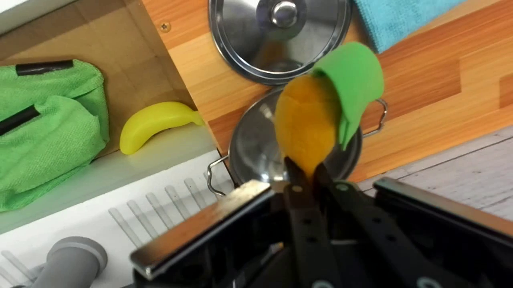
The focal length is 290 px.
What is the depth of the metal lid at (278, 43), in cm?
20.8
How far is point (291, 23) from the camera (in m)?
0.20
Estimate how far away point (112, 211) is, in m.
0.26
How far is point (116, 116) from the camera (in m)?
0.32
